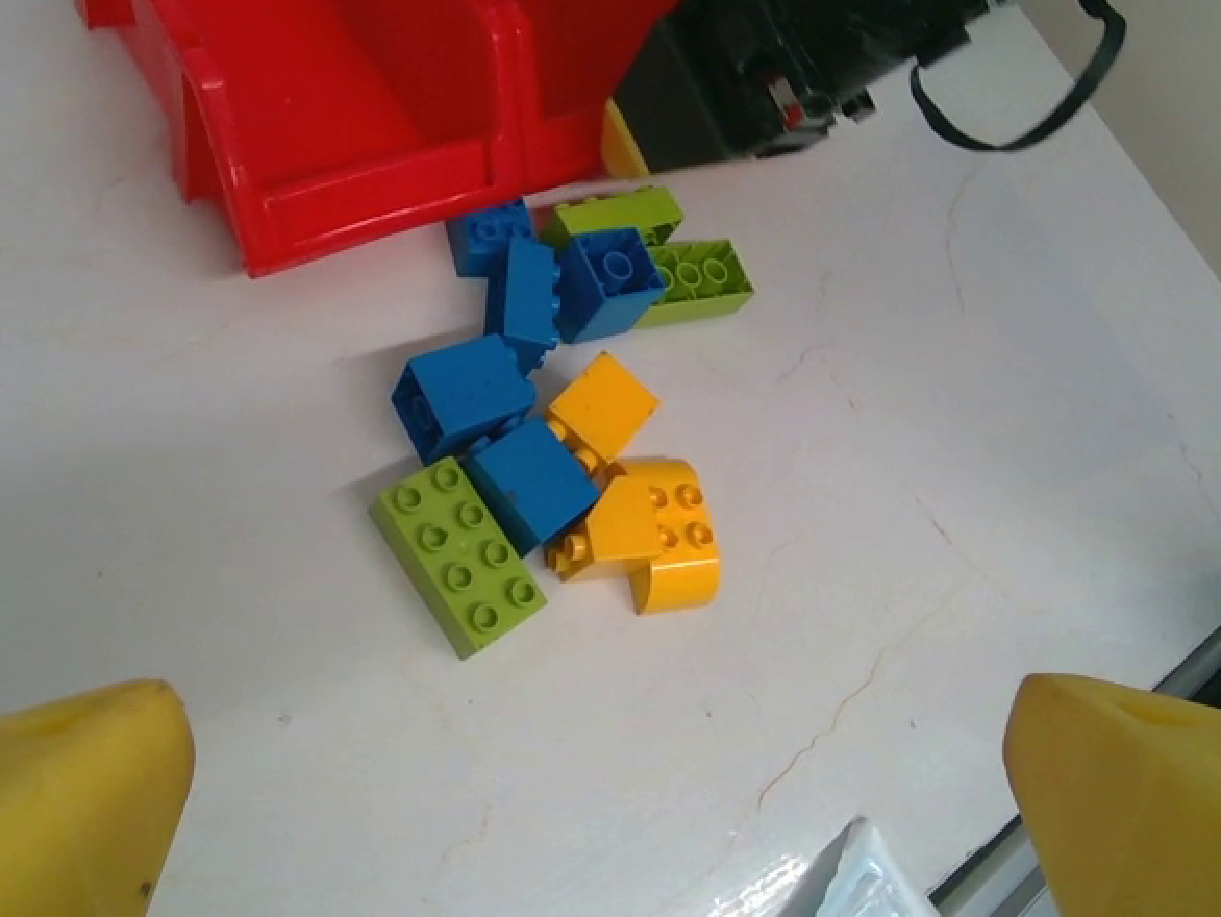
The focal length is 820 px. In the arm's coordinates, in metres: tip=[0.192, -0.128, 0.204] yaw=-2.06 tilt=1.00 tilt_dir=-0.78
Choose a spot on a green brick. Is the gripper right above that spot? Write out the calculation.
Green brick: pixel (436, 522)
Going straight down, the gripper lands at: (342, 803)
Error right in the picture: about 0.017 m
Error up in the picture: about 0.086 m
Picture right, in the arm's axes = (cos(yaw), sin(yaw)) = (cos(-2.06), sin(-2.06)) = (-0.470, -0.883)
Picture up, in the arm's axes = (-sin(yaw), cos(yaw)) = (0.883, -0.470)
Move = error right * picture right + error up * picture up = 0.017 * (-0.470, -0.883) + 0.086 * (0.883, -0.470) = (0.068, -0.055) m
New position = tip + move = (0.192, -0.128) + (0.068, -0.055) = (0.260, -0.183) m
Distance to move = sqrt(0.068^2 + (-0.055)^2) = 0.087 m
Lined up (within 0.02 m)? 0.087 >= 0.02, so no
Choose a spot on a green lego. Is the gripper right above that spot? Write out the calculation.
Green lego: pixel (649, 209)
Going straight down, the gripper lands at: (342, 803)
Error right in the picture: about 0.100 m
Error up in the picture: about 0.242 m
Picture right, in the arm's axes = (cos(yaw), sin(yaw)) = (cos(-2.06), sin(-2.06)) = (-0.470, -0.883)
Picture up, in the arm's axes = (-sin(yaw), cos(yaw)) = (0.883, -0.470)
Move = error right * picture right + error up * picture up = 0.100 * (-0.470, -0.883) + 0.242 * (0.883, -0.470) = (0.167, -0.202) m
New position = tip + move = (0.192, -0.128) + (0.167, -0.202) = (0.359, -0.330) m
Distance to move = sqrt(0.167^2 + (-0.202)^2) = 0.262 m
Lined up (within 0.02 m)? 0.262 >= 0.02, so no
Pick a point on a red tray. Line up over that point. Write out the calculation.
Red tray: pixel (365, 78)
Going straight down, the gripper lands at: (342, 803)
Error right in the picture: about -0.029 m, after correcting for the viewing angle (in raw pixels, the point is right of the landing spot)
Error up in the picture: about 0.296 m
Picture right, in the arm's axes = (cos(yaw), sin(yaw)) = (cos(-2.06), sin(-2.06)) = (-0.470, -0.883)
Picture up, in the arm's axes = (-sin(yaw), cos(yaw)) = (0.883, -0.470)
Move = error right * picture right + error up * picture up = -0.029 * (-0.470, -0.883) + 0.296 * (0.883, -0.470) = (0.275, -0.114) m
New position = tip + move = (0.192, -0.128) + (0.275, -0.114) = (0.467, -0.242) m
Distance to move = sqrt(0.275^2 + (-0.114)^2) = 0.298 m
Lined up before the move (within 0.02 m)? 0.298 >= 0.02, so no
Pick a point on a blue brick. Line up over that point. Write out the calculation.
Blue brick: pixel (463, 390)
Going straight down, the gripper lands at: (342, 803)
Error right in the picture: about 0.021 m
Error up in the picture: about 0.133 m
Picture right, in the arm's axes = (cos(yaw), sin(yaw)) = (cos(-2.06), sin(-2.06)) = (-0.470, -0.883)
Picture up, in the arm's axes = (-sin(yaw), cos(yaw)) = (0.883, -0.470)
Move = error right * picture right + error up * picture up = 0.021 * (-0.470, -0.883) + 0.133 * (0.883, -0.470) = (0.108, -0.081) m
New position = tip + move = (0.192, -0.128) + (0.108, -0.081) = (0.300, -0.209) m
Distance to move = sqrt(0.108^2 + (-0.081)^2) = 0.135 m
Lined up before the move (within 0.02 m)? 0.135 >= 0.02, so no
